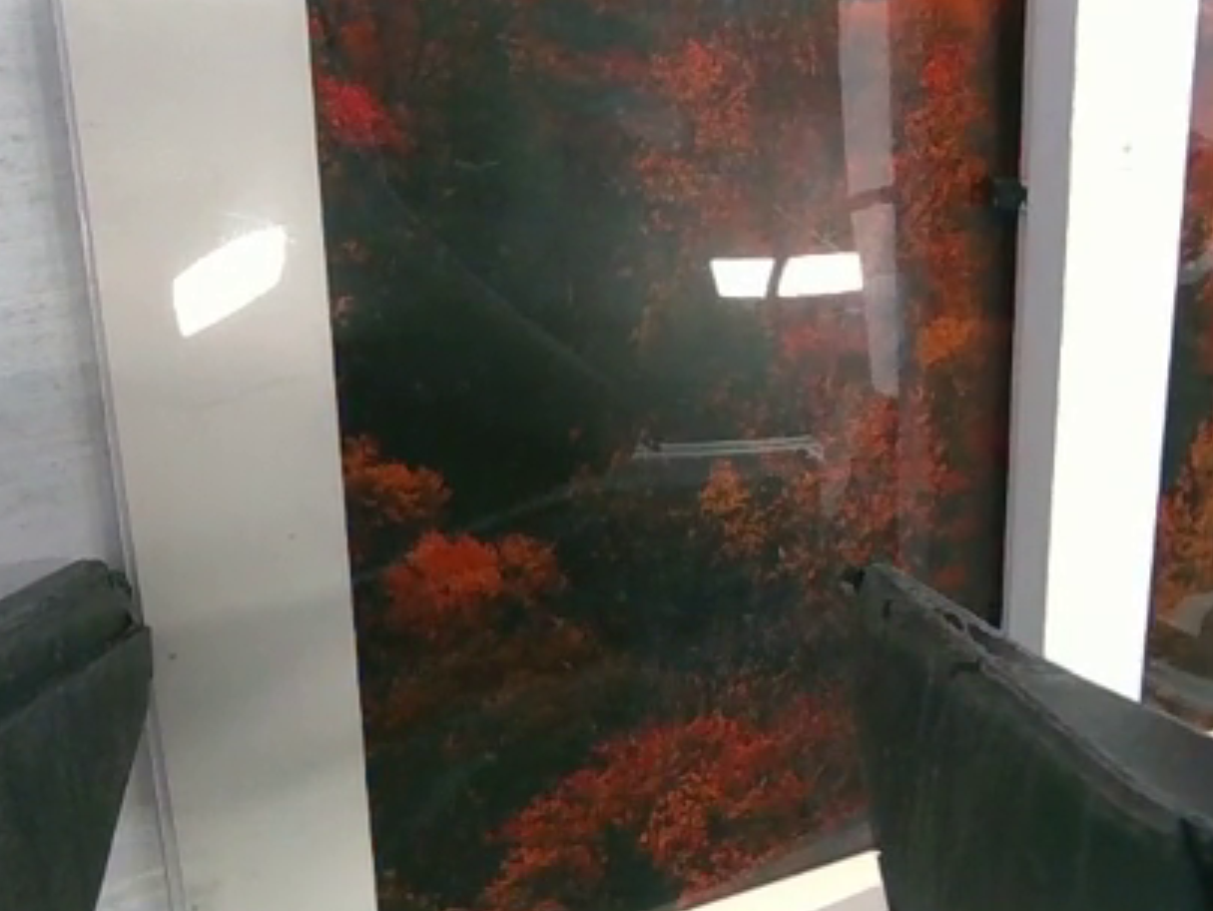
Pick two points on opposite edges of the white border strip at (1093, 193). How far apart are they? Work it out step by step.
Physical size ≈ 2.2 cm
Edges: (1029, 189), (1184, 200)
Size in the image = √((1184 - 1029)² + (200 - 189)²) = 155 px
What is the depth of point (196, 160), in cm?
14.0
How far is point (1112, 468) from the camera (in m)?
0.186
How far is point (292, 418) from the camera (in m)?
0.153
